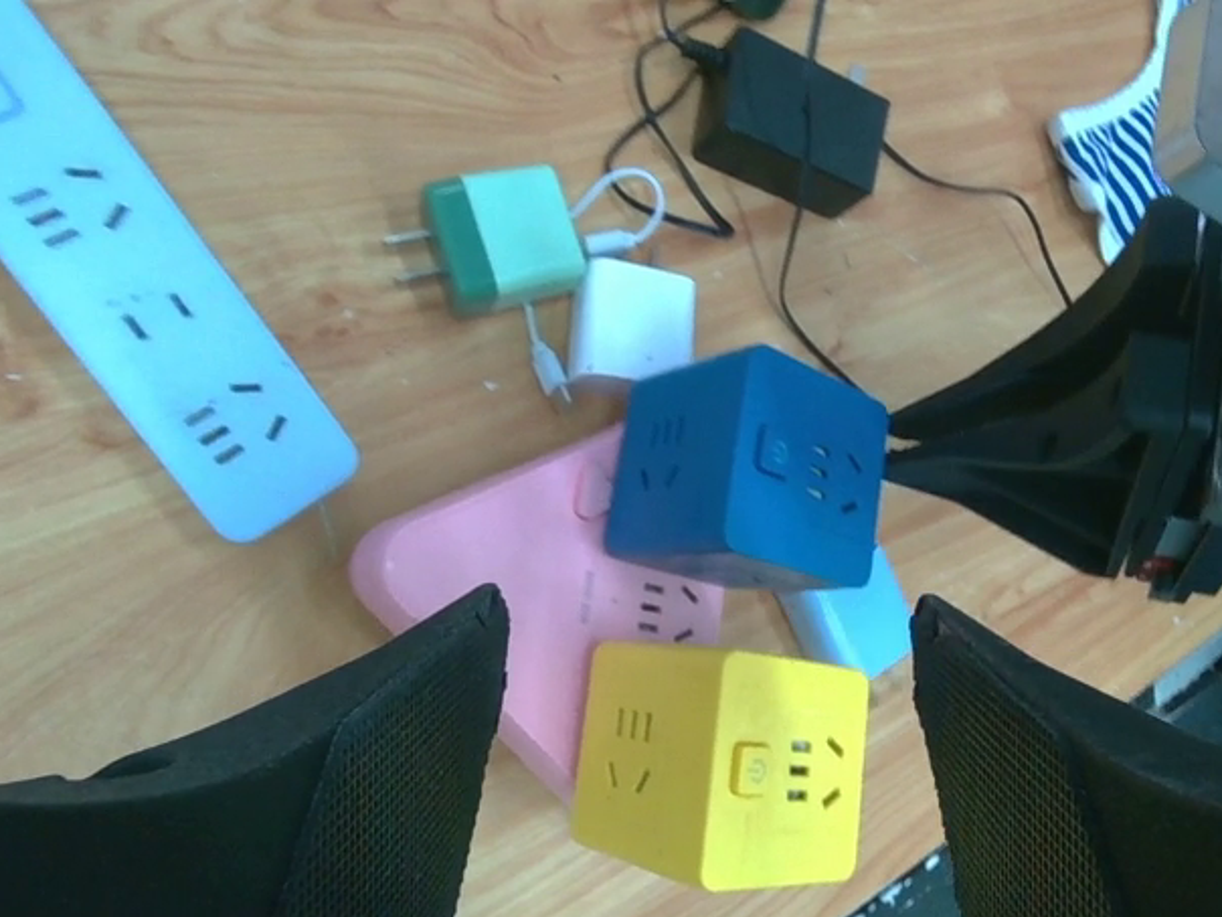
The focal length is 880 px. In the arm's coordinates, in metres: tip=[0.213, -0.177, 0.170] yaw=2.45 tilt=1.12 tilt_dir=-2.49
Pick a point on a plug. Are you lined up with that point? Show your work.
Plug: at (719, 788)
Spot straight below the gripper: (531, 628)
Offset right in the picture ≈ 0.035 m
Offset up in the picture ≈ -0.040 m
Picture right, in the arm's axes = (cos(yaw), sin(yaw)) = (cos(2.45), sin(2.45)) = (-0.770, 0.638)
Picture up, in the arm's axes = (-sin(yaw), cos(yaw)) = (-0.638, -0.770)
Move = offset right × picture right + offset up × picture up = 0.035 × (-0.770, 0.638) + (-0.040) × (-0.638, -0.770) = (-0.001, 0.053) m
Goal = tip + move = (0.213, -0.177) + (-0.001, 0.053) = (0.212, -0.124) m
Length of the move = √((-0.001)² + 0.053²) = 0.053 m
Lined up (within 0.02 m)? 0.053 ≥ 0.02, so no
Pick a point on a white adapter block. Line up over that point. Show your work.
White adapter block: at (636, 302)
Spot straight below the gripper: (531, 628)
Offset right in the picture ≈ 0.033 m
Offset up in the picture ≈ 0.113 m
Picture right, in the arm's axes = (cos(yaw), sin(yaw)) = (cos(2.45), sin(2.45)) = (-0.770, 0.638)
Picture up, in the arm's axes = (-sin(yaw), cos(yaw)) = (-0.638, -0.770)
Move = offset right × picture right + offset up × picture up = 0.033 × (-0.770, 0.638) + 0.113 × (-0.638, -0.770) = (-0.098, -0.066) m
Goal = tip + move = (0.213, -0.177) + (-0.098, -0.066) = (0.115, -0.243) m
Length of the move = √((-0.098)² + (-0.066)²) = 0.118 m
Already lined up (within 0.02 m)? 0.118 ≥ 0.02, so no
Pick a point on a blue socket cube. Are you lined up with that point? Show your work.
Blue socket cube: at (753, 440)
Spot straight below the gripper: (531, 628)
Offset right in the picture ≈ 0.044 m
Offset up in the picture ≈ 0.050 m
Picture right, in the arm's axes = (cos(yaw), sin(yaw)) = (cos(2.45), sin(2.45)) = (-0.770, 0.638)
Picture up, in the arm's axes = (-sin(yaw), cos(yaw)) = (-0.638, -0.770)
Move = offset right × picture right + offset up × picture up = 0.044 × (-0.770, 0.638) + 0.050 × (-0.638, -0.770) = (-0.066, -0.010) m
Goal = tip + move = (0.213, -0.177) + (-0.066, -0.010) = (0.147, -0.187) m
Length of the move = √((-0.066)² + (-0.010)²) = 0.067 m
Lined up (within 0.02 m)? 0.067 ≥ 0.02, so no
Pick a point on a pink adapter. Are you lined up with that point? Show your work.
Pink adapter: at (510, 535)
Spot straight below the gripper: (531, 628)
Offset right in the picture ≈ -0.008 m
Offset up in the picture ≈ 0.027 m
Picture right, in the arm's axes = (cos(yaw), sin(yaw)) = (cos(2.45), sin(2.45)) = (-0.770, 0.638)
Picture up, in the arm's axes = (-sin(yaw), cos(yaw)) = (-0.638, -0.770)
Move = offset right × picture right + offset up × picture up = -0.008 × (-0.770, 0.638) + 0.027 × (-0.638, -0.770) = (-0.011, -0.026) m
Goal = tip + move = (0.213, -0.177) + (-0.011, -0.026) = (0.202, -0.203) m
Length of the move = √((-0.011)² + (-0.026)²) = 0.028 m
Lined up (within 0.02 m)? 0.028 ≥ 0.02, so no
